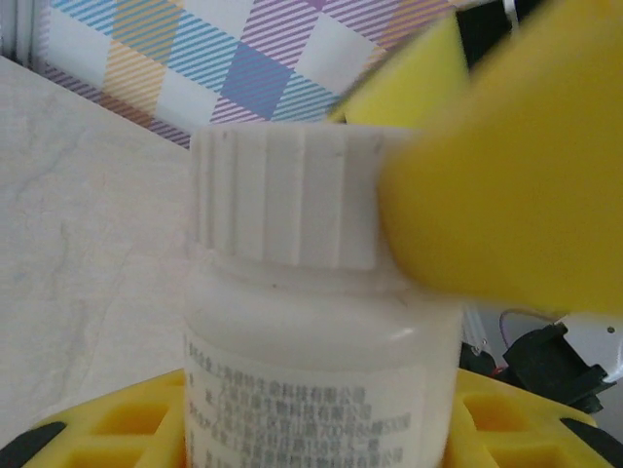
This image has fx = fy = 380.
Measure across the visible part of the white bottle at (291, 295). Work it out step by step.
Real size ≈ 3.6 cm
Edges: (187, 295), (435, 295)
Size in the image = 435 - 187 = 248 px
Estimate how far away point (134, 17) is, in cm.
55.0
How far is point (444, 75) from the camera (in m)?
0.090
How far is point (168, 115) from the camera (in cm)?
62.9
